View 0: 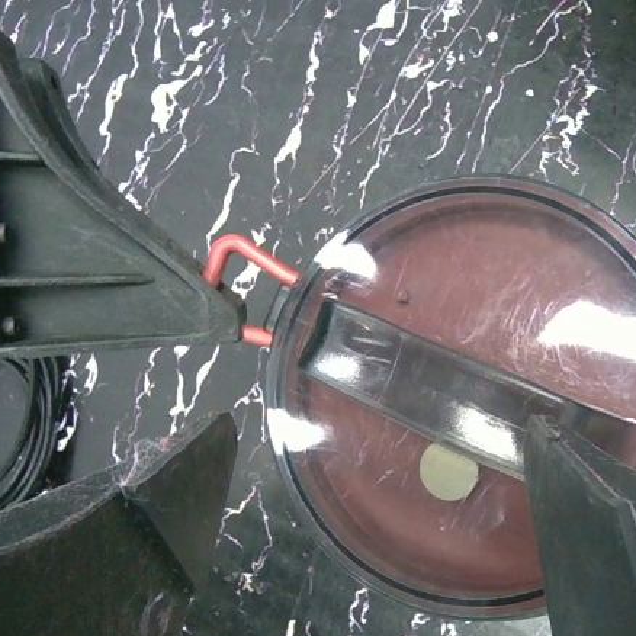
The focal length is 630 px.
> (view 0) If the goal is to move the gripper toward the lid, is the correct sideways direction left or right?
right
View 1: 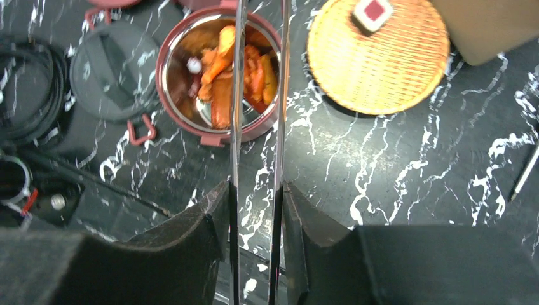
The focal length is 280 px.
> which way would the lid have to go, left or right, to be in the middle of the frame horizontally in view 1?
right
